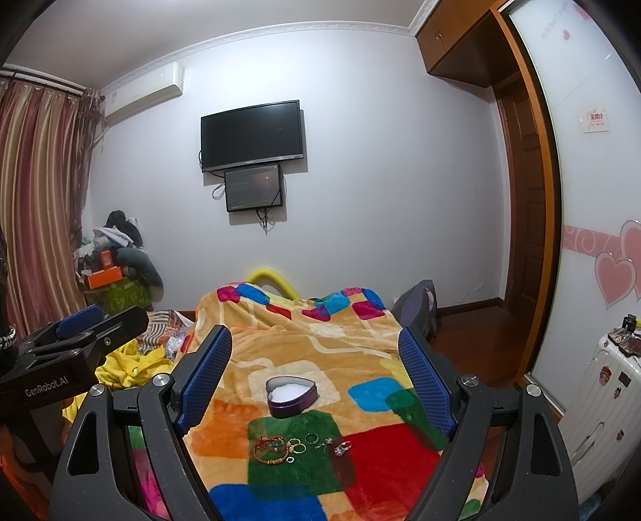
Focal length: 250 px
### i need the depth for the heart-shaped box at (291, 397)
Report lengths in meters.
I'd estimate 0.41 metres.

### distance the blanket at (361, 461) and the heart-shaped box at (291, 397)
Report lengths in meters.
0.19 metres

### Camera-wise, the blanket at (361, 461) or the spot at pixel (278, 258), which is closer?
The blanket at (361, 461) is closest.

### From where this photo was taken, how far away is the spot at pixel (138, 291)? Report lengths in meters.
The spot at pixel (138, 291) sits about 1.60 metres away.

### At what distance from the camera does the spot at pixel (321, 149) appear? Report lengths in meters.
I'd estimate 1.58 metres.

